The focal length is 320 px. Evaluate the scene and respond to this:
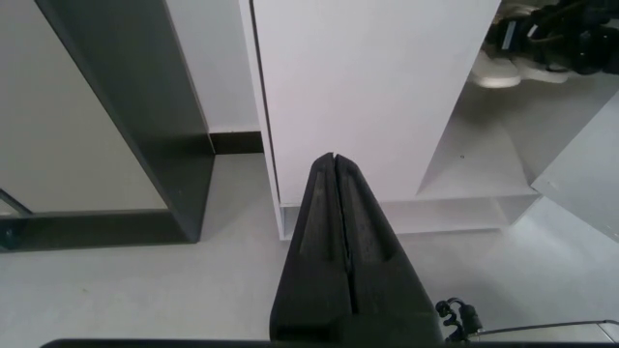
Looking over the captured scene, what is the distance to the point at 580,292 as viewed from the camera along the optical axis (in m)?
0.657

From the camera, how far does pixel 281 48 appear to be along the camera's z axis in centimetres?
36.8

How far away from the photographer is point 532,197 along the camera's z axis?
0.649 m

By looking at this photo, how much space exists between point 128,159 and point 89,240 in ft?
1.156

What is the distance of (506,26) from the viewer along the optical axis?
46.5 centimetres

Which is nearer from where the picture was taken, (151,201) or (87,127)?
(87,127)

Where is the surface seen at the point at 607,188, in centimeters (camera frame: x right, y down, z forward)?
(49.3, 1.7, 51.5)

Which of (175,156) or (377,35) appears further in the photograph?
(175,156)

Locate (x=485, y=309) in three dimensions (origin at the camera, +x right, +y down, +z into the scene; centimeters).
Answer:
(35.9, 26.7, 63.7)

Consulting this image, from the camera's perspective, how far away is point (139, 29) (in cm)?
49.4

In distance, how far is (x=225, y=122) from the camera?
0.818m

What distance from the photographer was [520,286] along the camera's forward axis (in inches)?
26.15

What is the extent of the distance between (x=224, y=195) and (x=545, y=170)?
0.697 m

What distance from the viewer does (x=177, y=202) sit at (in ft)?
2.024

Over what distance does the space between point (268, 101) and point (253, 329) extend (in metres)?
0.439

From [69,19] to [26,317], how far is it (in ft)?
2.023

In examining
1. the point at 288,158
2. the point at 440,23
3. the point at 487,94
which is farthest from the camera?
the point at 487,94

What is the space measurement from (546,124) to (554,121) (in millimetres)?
18

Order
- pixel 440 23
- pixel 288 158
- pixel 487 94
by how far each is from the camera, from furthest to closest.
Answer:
pixel 487 94 > pixel 288 158 > pixel 440 23

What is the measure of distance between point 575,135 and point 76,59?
0.735 metres

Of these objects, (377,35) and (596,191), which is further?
(596,191)

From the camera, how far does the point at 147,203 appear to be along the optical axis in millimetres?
586

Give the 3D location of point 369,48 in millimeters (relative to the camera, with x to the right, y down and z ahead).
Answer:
(73, -154, 374)
